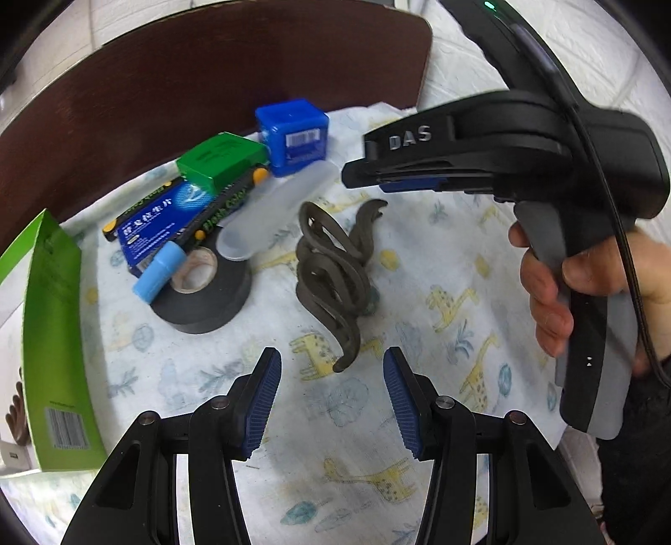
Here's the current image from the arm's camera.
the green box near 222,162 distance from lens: 171 mm
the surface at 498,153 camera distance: 55 mm
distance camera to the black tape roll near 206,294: 141 mm
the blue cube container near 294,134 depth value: 181 mm
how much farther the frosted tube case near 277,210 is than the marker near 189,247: 29 mm
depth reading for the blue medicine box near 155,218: 164 mm
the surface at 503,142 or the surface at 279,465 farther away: the surface at 279,465
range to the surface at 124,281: 155 mm
